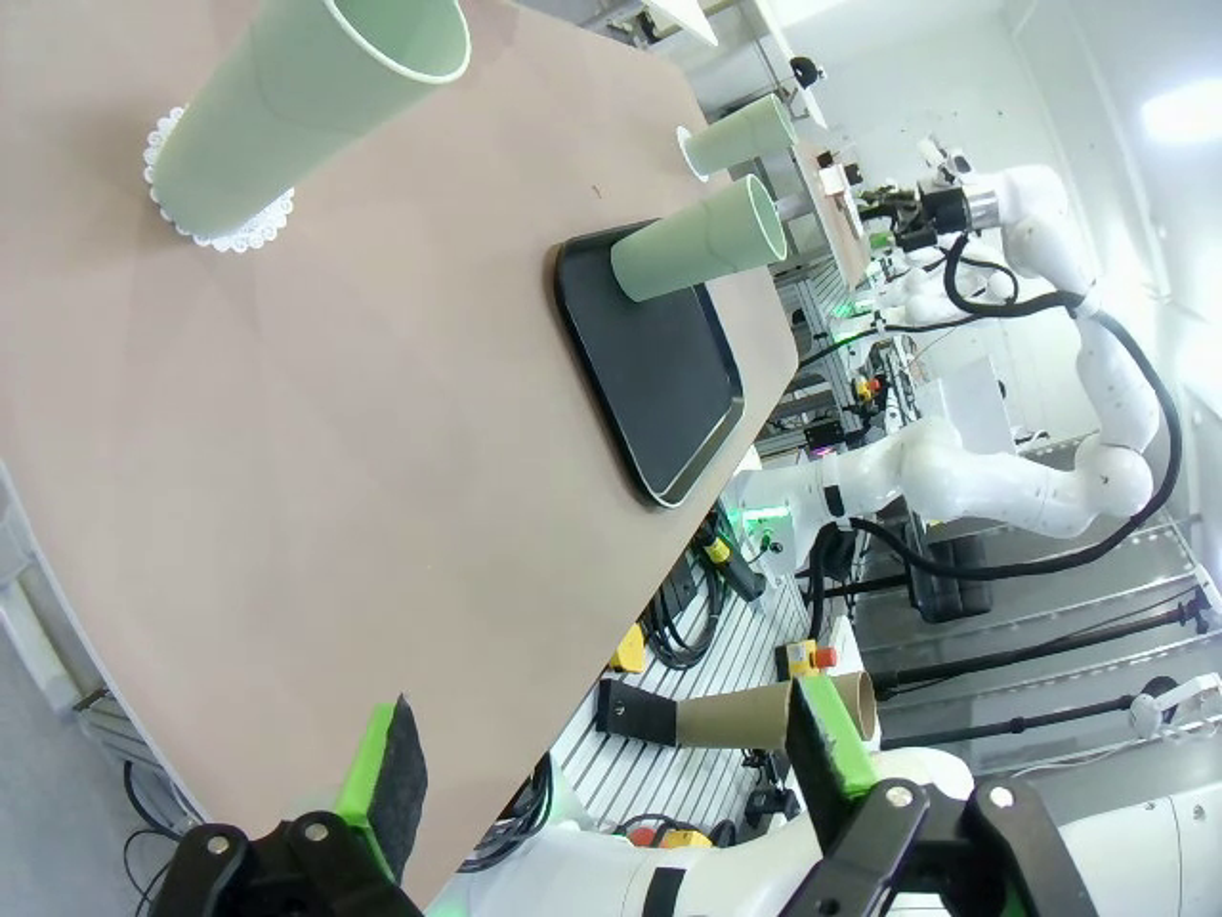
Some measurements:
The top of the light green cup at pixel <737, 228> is 16 centimeters above the table.
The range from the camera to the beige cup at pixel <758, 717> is 78 centimeters.
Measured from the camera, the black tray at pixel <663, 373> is 71 centimeters away.
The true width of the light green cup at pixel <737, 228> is 7 centimeters.
